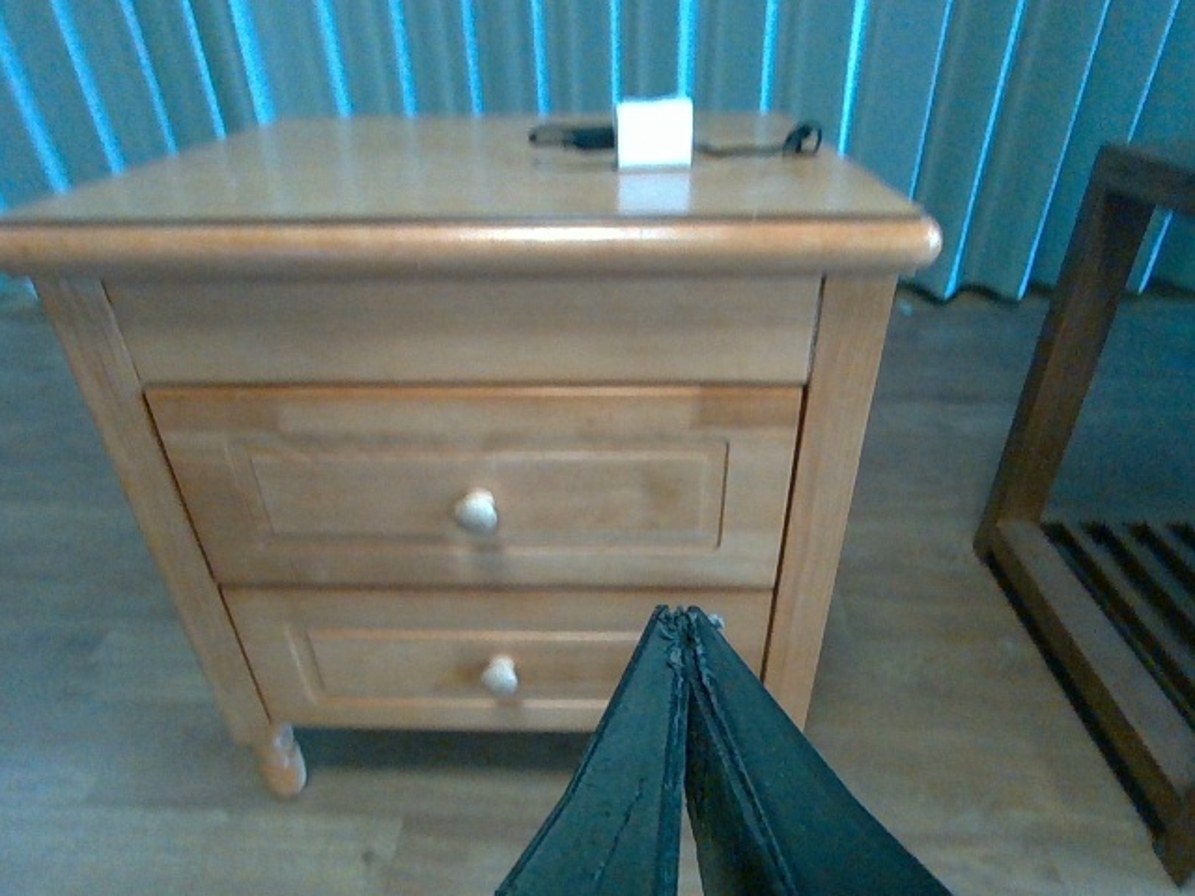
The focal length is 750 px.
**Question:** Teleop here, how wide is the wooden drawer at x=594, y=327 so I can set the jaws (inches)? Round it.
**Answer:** 2

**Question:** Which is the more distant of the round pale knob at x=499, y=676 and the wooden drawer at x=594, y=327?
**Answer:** round pale knob

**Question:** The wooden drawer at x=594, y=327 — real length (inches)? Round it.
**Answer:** 14

